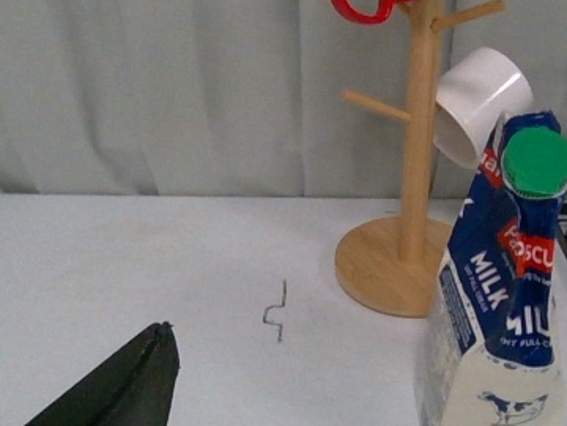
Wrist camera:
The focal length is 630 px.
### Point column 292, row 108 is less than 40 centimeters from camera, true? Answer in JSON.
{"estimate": false}

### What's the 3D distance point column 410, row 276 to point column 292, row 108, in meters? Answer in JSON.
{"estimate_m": 0.183}

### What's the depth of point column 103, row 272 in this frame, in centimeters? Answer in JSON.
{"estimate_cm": 54.9}

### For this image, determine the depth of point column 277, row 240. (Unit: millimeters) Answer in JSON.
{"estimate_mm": 574}

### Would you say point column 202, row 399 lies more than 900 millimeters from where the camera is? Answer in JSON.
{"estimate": false}

